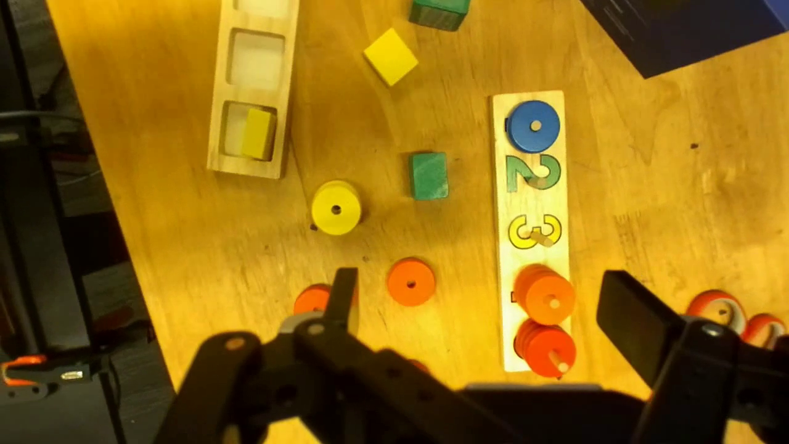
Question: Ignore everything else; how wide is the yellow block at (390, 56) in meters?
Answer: 0.028 meters.

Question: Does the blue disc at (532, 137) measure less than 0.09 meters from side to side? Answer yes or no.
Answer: Yes.

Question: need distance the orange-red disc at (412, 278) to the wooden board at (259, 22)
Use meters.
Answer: 0.215 meters.

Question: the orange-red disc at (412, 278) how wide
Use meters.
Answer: 0.038 meters.

